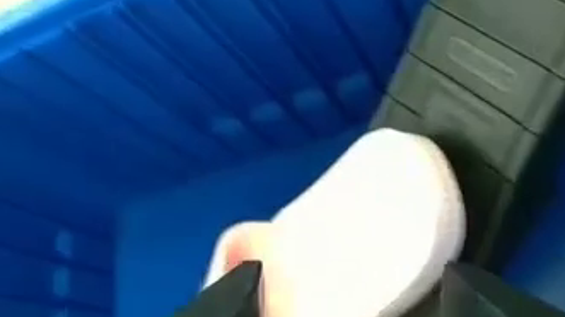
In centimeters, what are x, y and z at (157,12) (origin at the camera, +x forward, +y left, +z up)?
(28.7, 6.2, 7.3)

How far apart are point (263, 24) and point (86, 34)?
9.2 cm

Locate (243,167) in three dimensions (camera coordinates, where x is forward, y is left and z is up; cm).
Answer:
(44.3, 3.0, -0.8)

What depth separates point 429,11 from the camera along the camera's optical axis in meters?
0.252

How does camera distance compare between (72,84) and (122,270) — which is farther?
(122,270)

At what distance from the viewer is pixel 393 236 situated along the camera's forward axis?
248 mm

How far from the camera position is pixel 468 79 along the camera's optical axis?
24.0 centimetres

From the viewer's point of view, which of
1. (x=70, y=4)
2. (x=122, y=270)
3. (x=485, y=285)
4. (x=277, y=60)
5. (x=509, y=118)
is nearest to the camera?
(x=485, y=285)

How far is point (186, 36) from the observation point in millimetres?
306

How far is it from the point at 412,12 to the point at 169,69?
0.141 metres

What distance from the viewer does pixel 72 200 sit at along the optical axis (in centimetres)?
43.5

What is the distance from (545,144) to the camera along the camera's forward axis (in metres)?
0.220

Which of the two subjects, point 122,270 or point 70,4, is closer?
point 70,4

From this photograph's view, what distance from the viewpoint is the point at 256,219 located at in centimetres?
42.4

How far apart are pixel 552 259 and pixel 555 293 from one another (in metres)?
0.020

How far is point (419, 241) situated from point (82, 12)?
0.200 metres

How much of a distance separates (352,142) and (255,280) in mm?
317

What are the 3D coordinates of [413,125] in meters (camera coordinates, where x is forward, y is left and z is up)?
(0.268, -0.064, 0.016)

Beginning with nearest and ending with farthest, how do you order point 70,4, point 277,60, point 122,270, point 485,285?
point 485,285 → point 70,4 → point 277,60 → point 122,270

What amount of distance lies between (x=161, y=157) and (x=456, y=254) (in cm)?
25.6

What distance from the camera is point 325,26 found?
30.5cm

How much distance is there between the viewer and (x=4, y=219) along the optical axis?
384mm

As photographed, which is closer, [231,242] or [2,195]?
[231,242]
